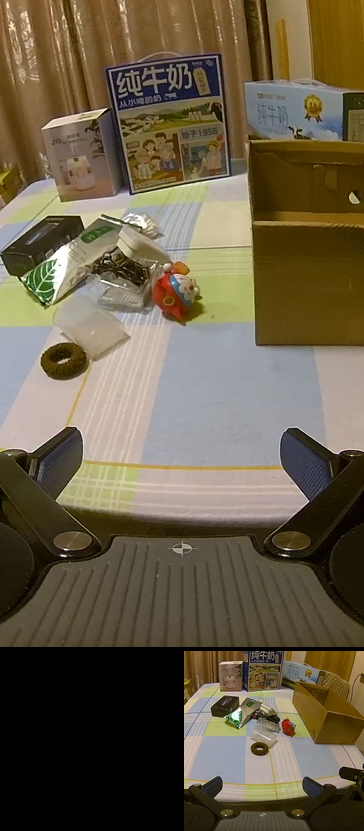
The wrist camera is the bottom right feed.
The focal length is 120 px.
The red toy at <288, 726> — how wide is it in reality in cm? Something like 4.9 cm.
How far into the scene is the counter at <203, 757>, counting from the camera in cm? Maybe 31.9 cm.
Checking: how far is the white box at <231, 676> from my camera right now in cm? Depth: 60.3 cm.
